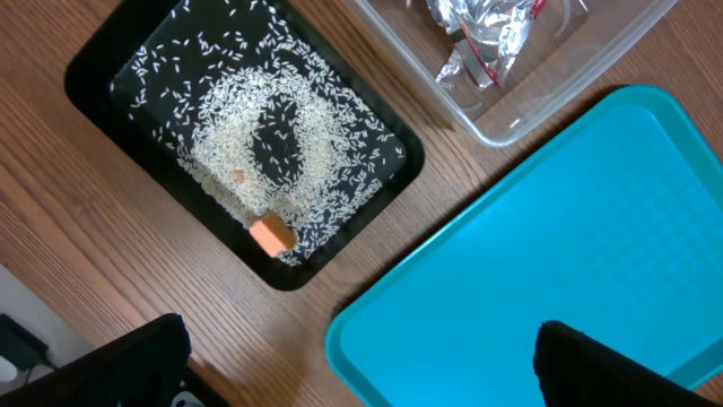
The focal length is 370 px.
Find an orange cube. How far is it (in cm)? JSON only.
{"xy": [272, 235], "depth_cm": 32.3}
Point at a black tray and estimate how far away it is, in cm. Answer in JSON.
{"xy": [102, 78], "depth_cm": 32.6}
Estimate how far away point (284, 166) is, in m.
0.350
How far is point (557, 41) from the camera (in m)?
0.336
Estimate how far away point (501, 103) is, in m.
0.346
